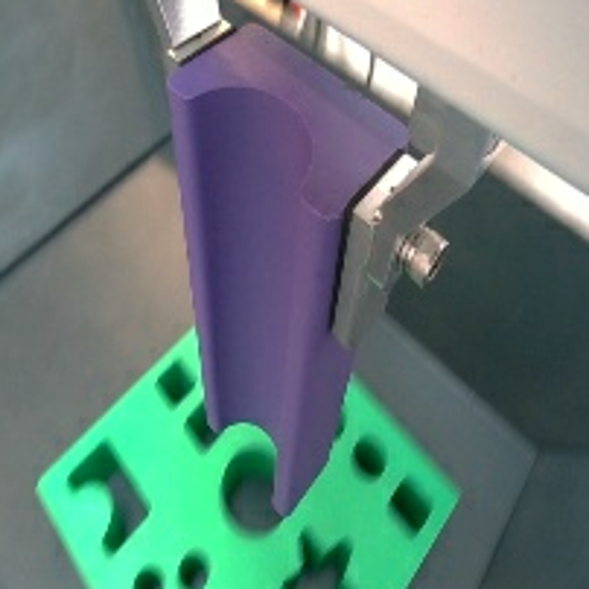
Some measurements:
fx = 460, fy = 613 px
What is the direct line distance between pixel column 502, row 441 and pixel column 27, row 488 in m?
0.428 meters.
What's the camera's distance to pixel column 517, row 380 in m?
0.414 meters.
What's the range from the camera to pixel column 39, row 48 in m?
0.492 meters.
